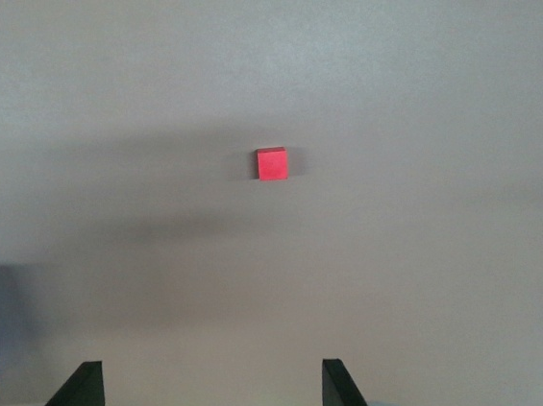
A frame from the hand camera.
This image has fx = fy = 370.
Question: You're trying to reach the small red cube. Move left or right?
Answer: Relative to the gripper, the small red cube is on the right.

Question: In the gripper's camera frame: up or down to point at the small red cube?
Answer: Seen from the hand camera, aiming at the small red cube calls for a shift up.

